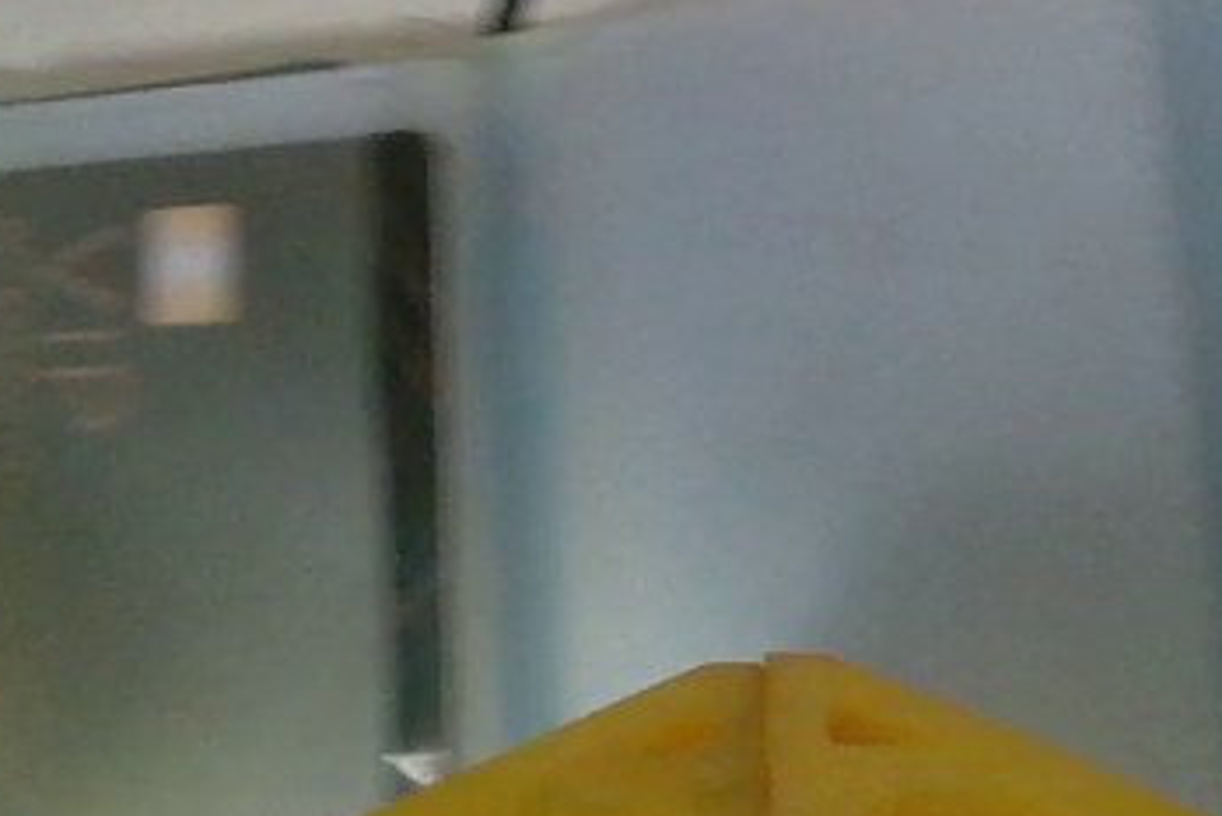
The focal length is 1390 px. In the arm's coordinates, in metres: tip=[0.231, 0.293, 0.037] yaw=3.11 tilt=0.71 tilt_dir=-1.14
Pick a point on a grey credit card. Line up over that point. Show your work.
Grey credit card: at (208, 397)
Where the gripper would land: (863, 681)
Offset right in the image ≈ -0.059 m
Offset up in the image ≈ 0.025 m
Image right, in the arm's axes = (cos(yaw), sin(yaw)) = (cos(3.11), sin(3.11)) = (-1.000, 0.032)
Image up, in the arm's axes = (-sin(yaw), cos(yaw)) = (-0.032, -1.000)
Move = offset right × image right + offset up × image up = -0.059 × (-1.000, 0.032) + 0.025 × (-0.032, -1.000) = (0.058, -0.027) m
Goal = tip + move = (0.231, 0.293) + (0.058, -0.027) = (0.289, 0.266) m
Distance to move = √(0.058² + (-0.027)²) = 0.064 m
Lined up before the move (within 0.02 m)? 0.064 ≥ 0.02, so no
